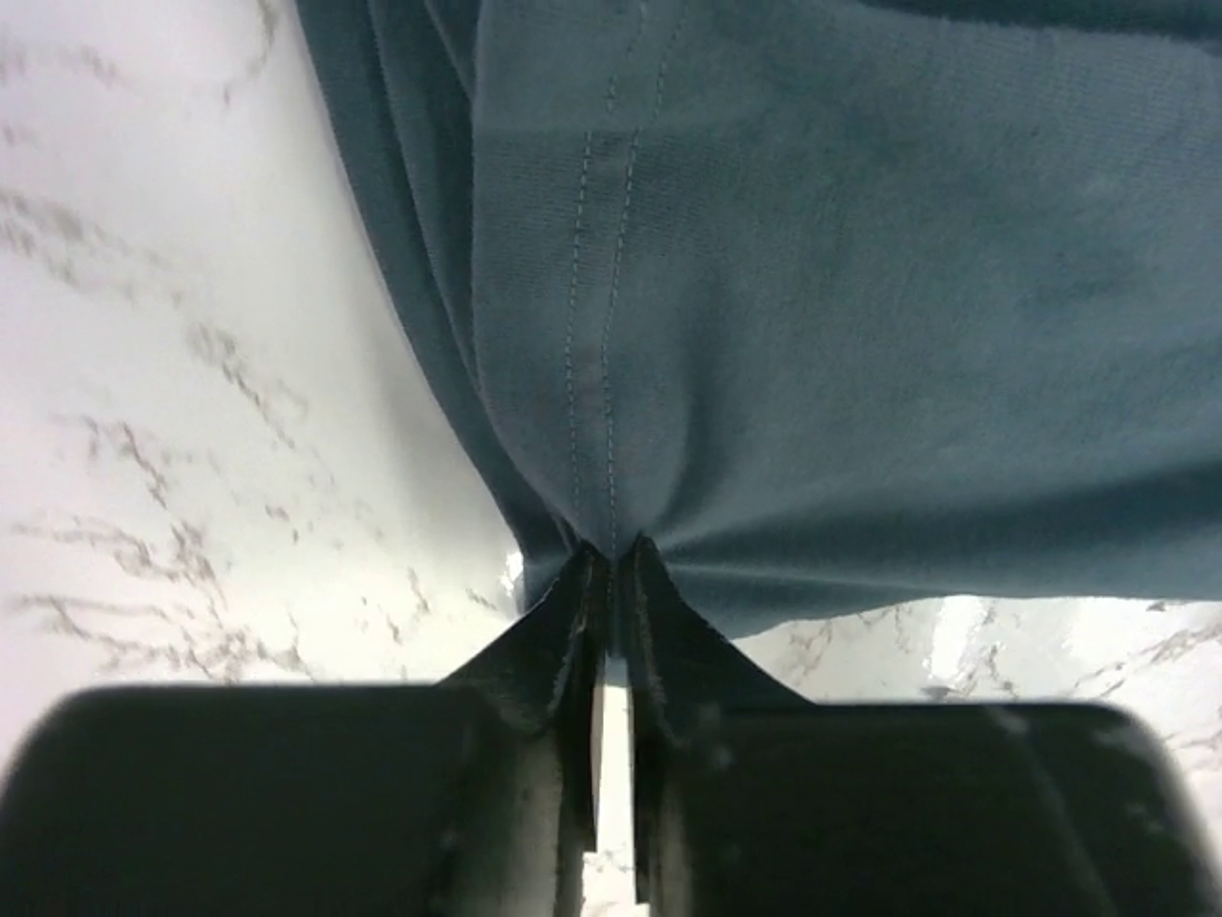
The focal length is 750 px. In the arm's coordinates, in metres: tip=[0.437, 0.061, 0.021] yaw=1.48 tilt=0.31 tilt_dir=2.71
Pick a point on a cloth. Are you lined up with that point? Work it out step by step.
Cloth: at (821, 295)
Where the gripper would land: (610, 531)
Offset right in the image ≈ 0.038 m
Offset up in the image ≈ 0.051 m
Image right, in the arm's axes = (cos(yaw), sin(yaw)) = (cos(1.48), sin(1.48)) = (0.091, 0.996)
Image up, in the arm's axes = (-sin(yaw), cos(yaw)) = (-0.996, 0.091)
Move = offset right · image right + offset up · image up = 0.038 · (0.091, 0.996) + 0.051 · (-0.996, 0.091) = (-0.047, 0.042) m
Goal = tip + move = (0.437, 0.061) + (-0.047, 0.042) = (0.390, 0.103) m
Distance to move = √((-0.047)² + 0.042²) = 0.063 m
Lined up (within 0.02 m)? 0.063 ≥ 0.02, so no
